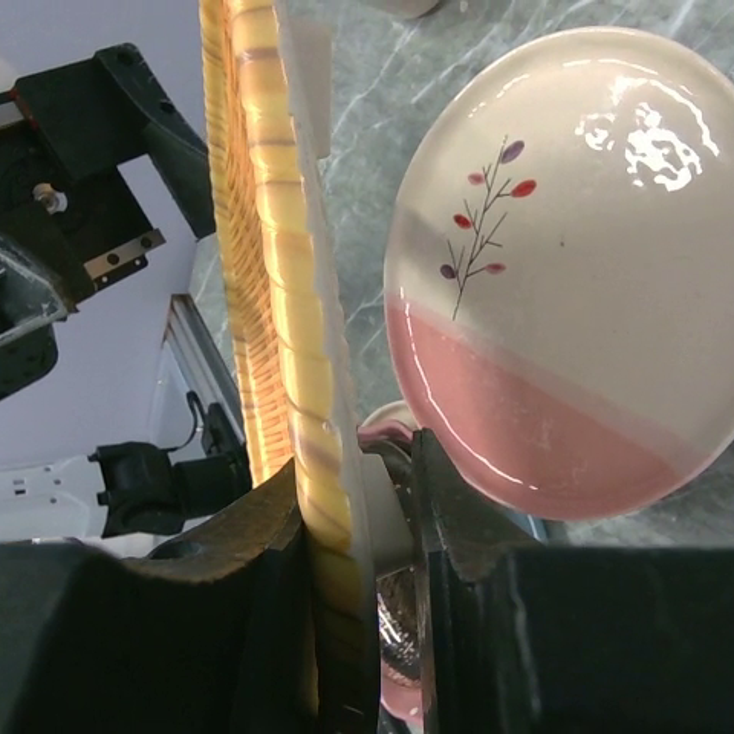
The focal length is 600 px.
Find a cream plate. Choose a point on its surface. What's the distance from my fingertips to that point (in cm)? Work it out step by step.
Where the fingertips would meet: pixel (376, 438), depth: about 14.9 cm
Cream plate: pixel (589, 279), depth: about 25.1 cm
Forward = object depth - fingertip depth = 25.1 - 14.9 = 10.2 cm
Right of the fingertips: about 8.5 cm
Down from the fingertips: about -5.4 cm
Distance = sqrt(forward^2 + right^2 + down^2) = sqrt(10.2^2 + 8.5^2 + (-5.4)^2) = 14.3 cm
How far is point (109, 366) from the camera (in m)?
0.844
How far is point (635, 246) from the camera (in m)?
0.233
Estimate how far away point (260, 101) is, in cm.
9.4
